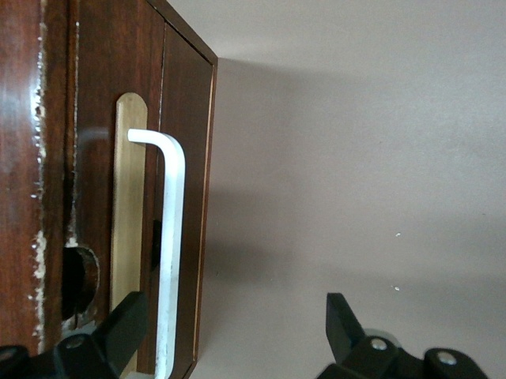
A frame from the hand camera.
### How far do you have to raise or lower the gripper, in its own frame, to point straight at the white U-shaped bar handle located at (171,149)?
Up by 0.086 meters.

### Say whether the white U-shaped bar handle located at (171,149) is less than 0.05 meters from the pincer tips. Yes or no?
No.

